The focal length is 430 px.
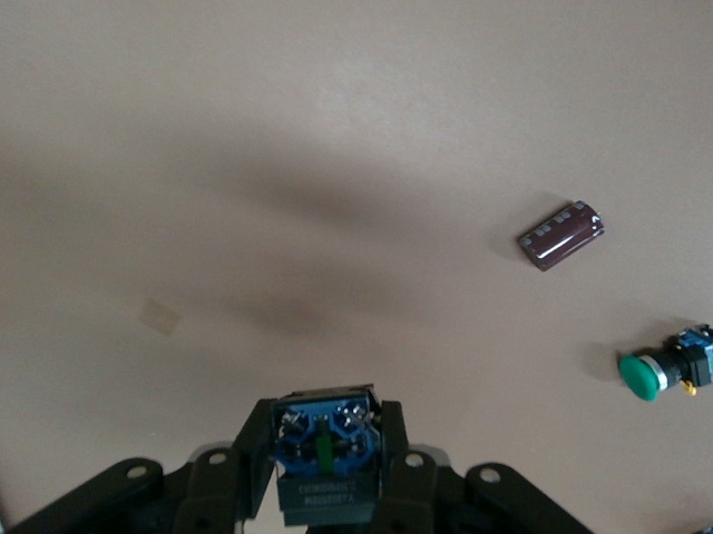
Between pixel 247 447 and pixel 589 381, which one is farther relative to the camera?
pixel 589 381

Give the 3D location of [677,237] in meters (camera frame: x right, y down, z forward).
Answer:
(0.248, -0.024, 0.332)

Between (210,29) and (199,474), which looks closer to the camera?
(199,474)

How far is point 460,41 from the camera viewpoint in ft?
0.961

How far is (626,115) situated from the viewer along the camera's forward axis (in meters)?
0.307

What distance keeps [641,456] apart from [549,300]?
0.185 meters

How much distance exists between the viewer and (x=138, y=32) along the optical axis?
29.0cm

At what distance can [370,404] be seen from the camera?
0.150 metres

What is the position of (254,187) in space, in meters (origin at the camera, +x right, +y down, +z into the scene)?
(-0.078, -0.061, 0.320)

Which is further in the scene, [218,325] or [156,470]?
[218,325]

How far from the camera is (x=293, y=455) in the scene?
0.472 feet

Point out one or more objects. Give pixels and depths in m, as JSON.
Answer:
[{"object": "green-capped button", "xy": [666, 366], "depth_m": 0.338}, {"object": "brown cylinder", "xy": [559, 235], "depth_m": 0.307}]

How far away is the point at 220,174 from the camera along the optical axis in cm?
31.7

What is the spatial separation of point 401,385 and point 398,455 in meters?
0.255

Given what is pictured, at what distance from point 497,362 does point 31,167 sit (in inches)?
15.45

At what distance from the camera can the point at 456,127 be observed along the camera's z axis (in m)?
0.309

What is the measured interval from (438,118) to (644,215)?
0.578ft

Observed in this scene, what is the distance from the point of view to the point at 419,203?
0.324 metres
